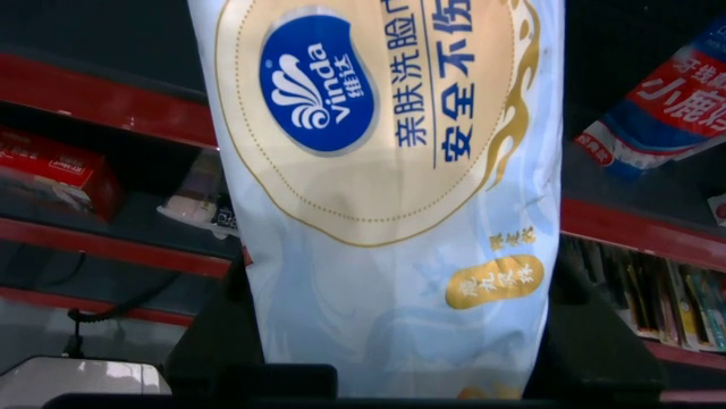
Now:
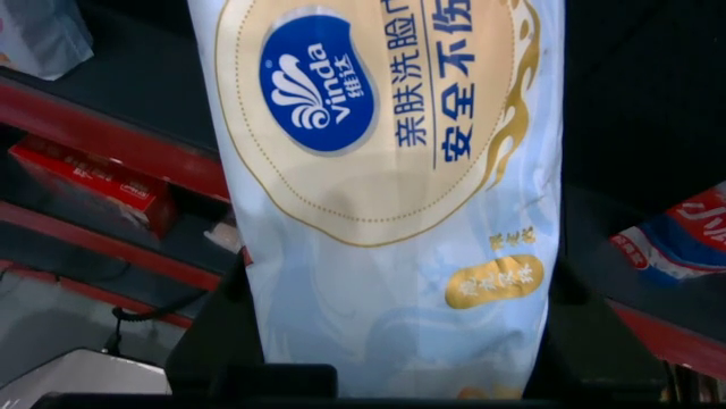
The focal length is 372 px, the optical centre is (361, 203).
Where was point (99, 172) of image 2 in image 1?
[20, 150]
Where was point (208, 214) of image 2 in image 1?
[159, 190]
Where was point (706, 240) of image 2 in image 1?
[666, 118]
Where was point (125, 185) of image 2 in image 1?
[54, 162]
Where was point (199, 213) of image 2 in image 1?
[148, 190]
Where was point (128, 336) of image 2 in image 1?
[90, 338]
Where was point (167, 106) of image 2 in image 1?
[79, 34]
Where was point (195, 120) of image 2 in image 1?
[117, 48]
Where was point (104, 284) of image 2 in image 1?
[55, 288]
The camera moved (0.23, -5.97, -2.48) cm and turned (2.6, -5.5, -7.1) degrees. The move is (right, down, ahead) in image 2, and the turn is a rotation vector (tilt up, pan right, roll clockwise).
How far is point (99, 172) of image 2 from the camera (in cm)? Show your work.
Match in image 1: (20, 150)
Lens distortion: small
Without the rotation = (20, 150) rotated by (-2.6, 5.5, 7.1) degrees = (90, 134)
Disparity in y = 134 − 172 = -38 px
Pixels from centre = 134 − 203 = -69 px
Depth = (focal length × move down − pixels from centre × move ahead) ÷ disparity = (372 × (-5.97) − (-69) × (-2.48)) ÷ (-38) = (-2220.84 − 171.12) ÷ (-38) = -2391.96 ÷ (-38) = 62.9 cm
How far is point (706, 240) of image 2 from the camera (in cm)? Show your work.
Match in image 1: (666, 118)
Lens distortion: small
Without the rotation = (666, 118) rotated by (-2.6, 5.5, 7.1) degrees = (736, 172)
Disparity in y = 172 − 240 = -68 px
Pixels from centre = 172 − 203 = -31 px
Depth = (focal length × move down − pixels from centre × move ahead) ÷ disparity = (372 × (-5.97) − (-31) × (-2.48)) ÷ (-68) = (-2220.84 − 76.88) ÷ (-68) = -2297.72 ÷ (-68) = 33.8 cm
